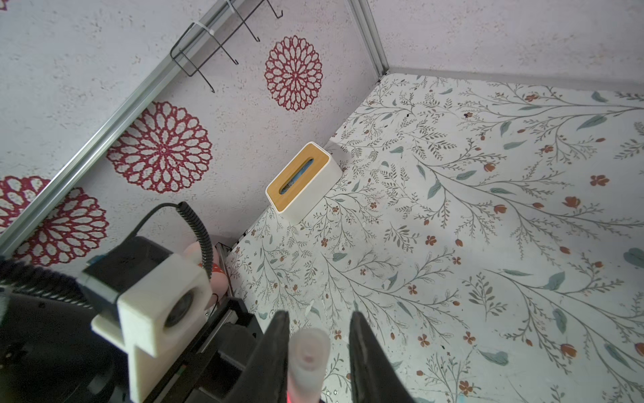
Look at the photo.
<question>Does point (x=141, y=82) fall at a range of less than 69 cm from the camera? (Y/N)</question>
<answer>Y</answer>
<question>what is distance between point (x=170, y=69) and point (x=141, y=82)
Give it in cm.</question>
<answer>6.7</answer>
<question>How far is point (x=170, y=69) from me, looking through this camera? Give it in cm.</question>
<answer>45.5</answer>
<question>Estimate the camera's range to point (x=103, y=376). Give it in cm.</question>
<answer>15.3</answer>
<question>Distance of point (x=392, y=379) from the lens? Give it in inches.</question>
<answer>2.4</answer>
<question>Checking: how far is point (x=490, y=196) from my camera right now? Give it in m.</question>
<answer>0.349</answer>
